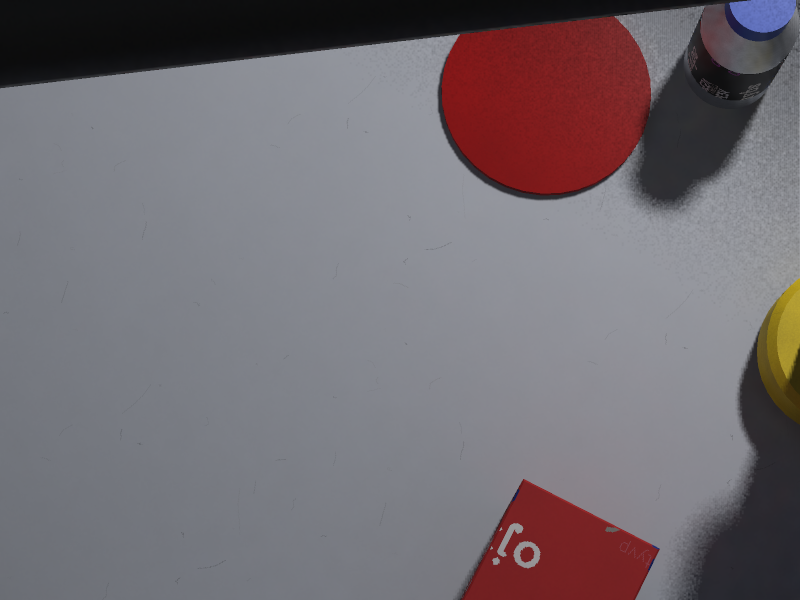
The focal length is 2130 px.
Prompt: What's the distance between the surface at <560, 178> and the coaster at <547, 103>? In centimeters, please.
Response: 3.8

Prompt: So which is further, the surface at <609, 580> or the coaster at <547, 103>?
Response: coaster at <547, 103>

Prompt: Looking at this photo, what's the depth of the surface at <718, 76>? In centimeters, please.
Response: 100.3

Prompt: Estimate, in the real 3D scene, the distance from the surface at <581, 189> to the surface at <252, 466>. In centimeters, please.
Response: 20.8

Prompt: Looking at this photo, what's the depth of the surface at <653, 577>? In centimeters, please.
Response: 100.1

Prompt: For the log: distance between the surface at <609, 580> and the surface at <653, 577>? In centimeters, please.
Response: 14.3

